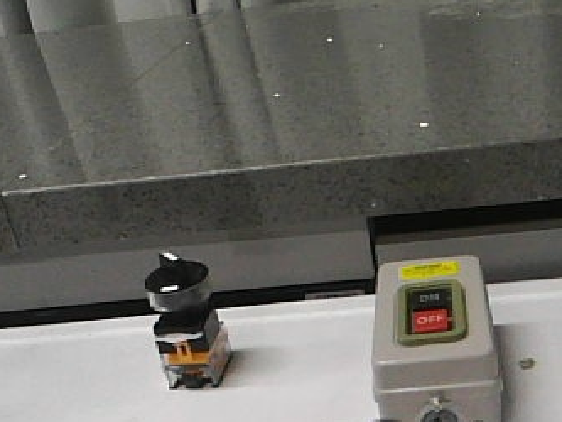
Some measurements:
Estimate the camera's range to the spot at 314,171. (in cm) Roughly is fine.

49 centimetres

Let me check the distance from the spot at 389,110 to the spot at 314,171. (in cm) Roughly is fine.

10 centimetres

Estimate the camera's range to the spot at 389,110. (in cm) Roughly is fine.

56 centimetres

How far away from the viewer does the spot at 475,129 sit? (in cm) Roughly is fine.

49 centimetres

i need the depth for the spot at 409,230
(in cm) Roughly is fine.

51 centimetres

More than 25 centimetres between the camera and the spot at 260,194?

Yes

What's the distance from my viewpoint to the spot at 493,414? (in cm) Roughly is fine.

37 centimetres

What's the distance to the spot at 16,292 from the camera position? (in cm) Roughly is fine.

57 centimetres

